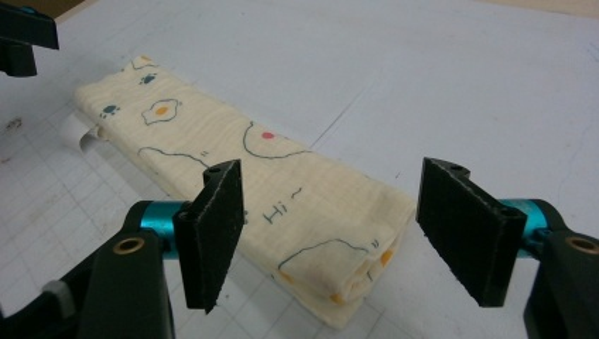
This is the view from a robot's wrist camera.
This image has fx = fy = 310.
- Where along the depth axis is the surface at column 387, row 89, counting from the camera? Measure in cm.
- About 22.6cm from the camera.
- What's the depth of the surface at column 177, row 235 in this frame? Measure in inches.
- The depth is 2.7in.
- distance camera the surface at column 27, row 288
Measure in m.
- Looks like 0.195m.
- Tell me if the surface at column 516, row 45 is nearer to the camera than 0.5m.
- yes
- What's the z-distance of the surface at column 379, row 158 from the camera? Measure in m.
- It's 0.194m away.
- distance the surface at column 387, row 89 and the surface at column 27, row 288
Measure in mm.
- About 276mm.
